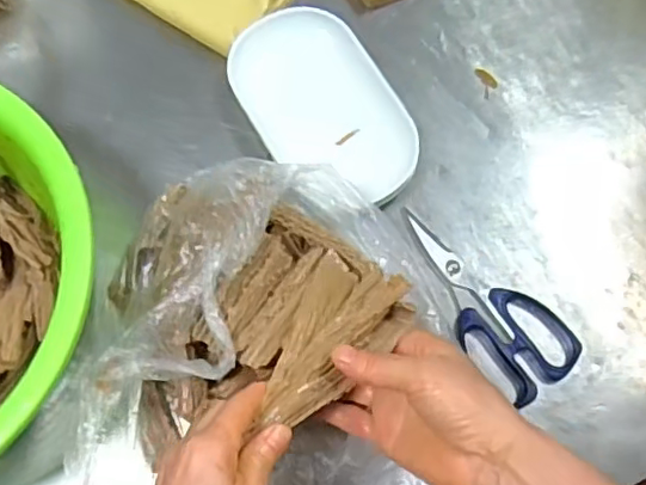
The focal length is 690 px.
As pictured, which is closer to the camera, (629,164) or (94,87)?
(629,164)

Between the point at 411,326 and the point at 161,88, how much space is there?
1.018ft

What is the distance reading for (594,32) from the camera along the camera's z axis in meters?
0.58

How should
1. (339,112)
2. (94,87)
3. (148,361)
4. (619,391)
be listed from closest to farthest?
(148,361)
(619,391)
(339,112)
(94,87)

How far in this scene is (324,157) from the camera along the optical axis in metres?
0.53

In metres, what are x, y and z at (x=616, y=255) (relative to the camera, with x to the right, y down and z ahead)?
(0.225, 0.009, 0.516)

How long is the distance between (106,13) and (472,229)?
1.165 feet

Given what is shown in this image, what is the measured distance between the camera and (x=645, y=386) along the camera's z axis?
0.48 m

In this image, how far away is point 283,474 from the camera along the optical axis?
1.379ft

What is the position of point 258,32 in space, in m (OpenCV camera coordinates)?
(-0.049, -0.162, 0.548)

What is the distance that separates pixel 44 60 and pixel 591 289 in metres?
0.48

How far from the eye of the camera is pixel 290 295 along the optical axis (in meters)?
0.44

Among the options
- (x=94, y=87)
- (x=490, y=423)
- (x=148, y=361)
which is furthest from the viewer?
(x=94, y=87)

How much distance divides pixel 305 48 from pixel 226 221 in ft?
0.59

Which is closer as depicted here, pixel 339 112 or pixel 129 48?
pixel 339 112

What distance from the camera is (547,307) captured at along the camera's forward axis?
0.50m

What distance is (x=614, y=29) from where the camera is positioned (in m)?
0.58

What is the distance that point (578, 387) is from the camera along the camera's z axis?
1.585 feet

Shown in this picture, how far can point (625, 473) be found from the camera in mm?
462

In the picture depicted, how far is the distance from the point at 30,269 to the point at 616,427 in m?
0.42

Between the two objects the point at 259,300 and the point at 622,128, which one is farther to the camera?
the point at 622,128

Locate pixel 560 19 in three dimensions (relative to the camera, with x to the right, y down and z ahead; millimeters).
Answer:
(201, -188, 579)

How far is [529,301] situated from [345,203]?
0.16 metres
